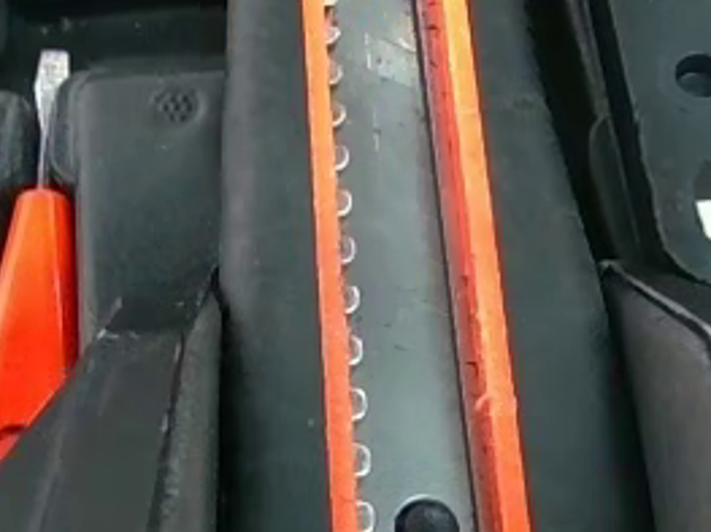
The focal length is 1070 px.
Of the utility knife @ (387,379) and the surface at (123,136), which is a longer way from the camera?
The surface at (123,136).

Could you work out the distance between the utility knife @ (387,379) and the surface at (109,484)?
3.0 cm.

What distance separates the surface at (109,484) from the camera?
6.4 cm.

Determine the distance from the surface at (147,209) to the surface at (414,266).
3.1 cm.

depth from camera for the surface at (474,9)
9.8 cm.

